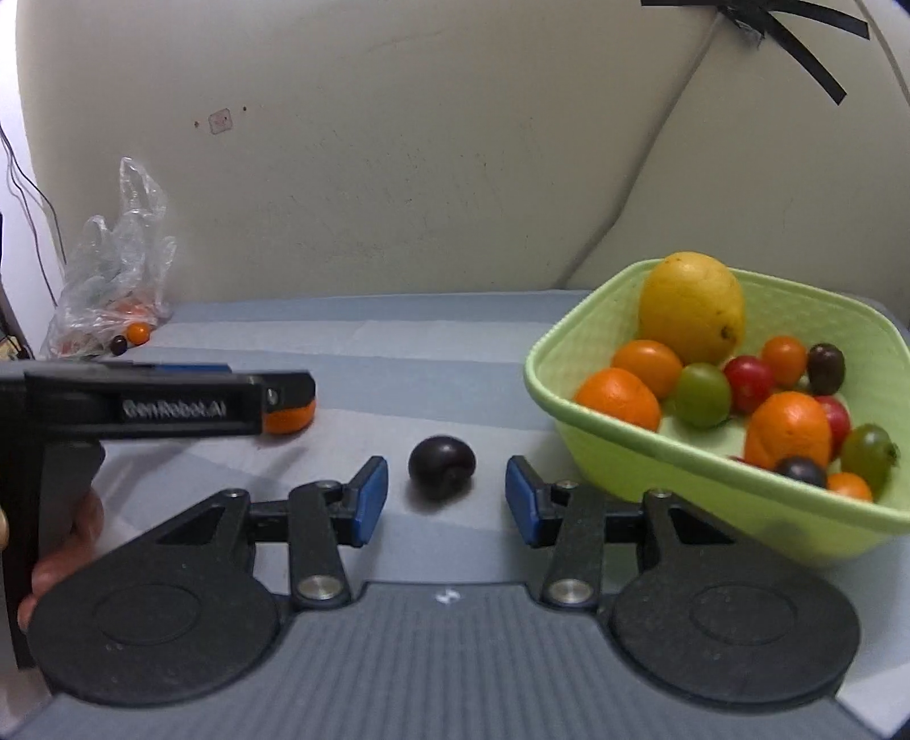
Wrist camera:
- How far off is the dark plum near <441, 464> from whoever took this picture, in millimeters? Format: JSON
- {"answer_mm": 161}
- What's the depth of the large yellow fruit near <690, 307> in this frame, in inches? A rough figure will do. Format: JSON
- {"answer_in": 7}
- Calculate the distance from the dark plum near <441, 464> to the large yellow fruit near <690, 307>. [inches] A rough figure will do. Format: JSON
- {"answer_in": 5}
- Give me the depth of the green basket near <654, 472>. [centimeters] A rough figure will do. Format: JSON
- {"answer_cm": 12}
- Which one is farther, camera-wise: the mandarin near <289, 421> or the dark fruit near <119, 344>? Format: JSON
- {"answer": "dark fruit"}
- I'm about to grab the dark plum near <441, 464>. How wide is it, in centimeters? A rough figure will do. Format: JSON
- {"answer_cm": 3}
